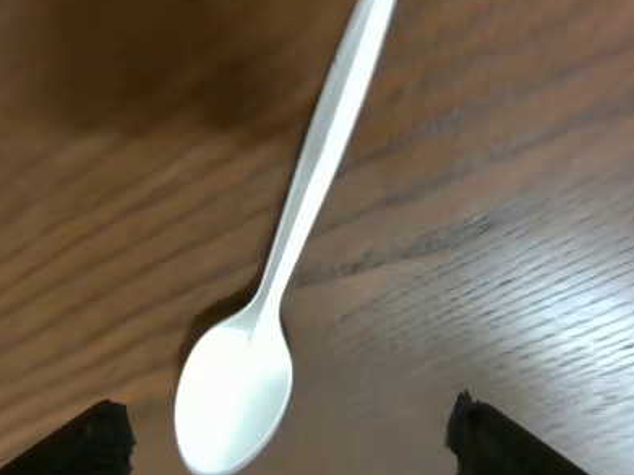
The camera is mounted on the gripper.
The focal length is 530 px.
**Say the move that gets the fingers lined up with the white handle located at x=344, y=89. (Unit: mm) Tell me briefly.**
The move is 18mm right and 45mm up.

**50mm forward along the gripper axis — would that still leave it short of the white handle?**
Yes.

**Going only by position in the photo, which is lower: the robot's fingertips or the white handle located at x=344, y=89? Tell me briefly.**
The robot's fingertips are lower in the photo.

